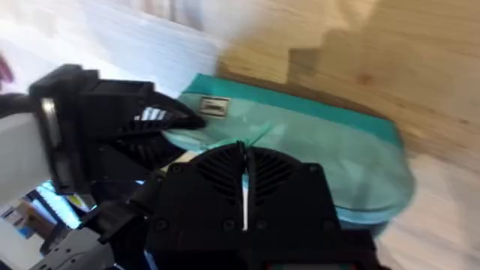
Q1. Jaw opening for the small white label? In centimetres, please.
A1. 1.9 cm

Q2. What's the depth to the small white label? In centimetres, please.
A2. 26.7 cm

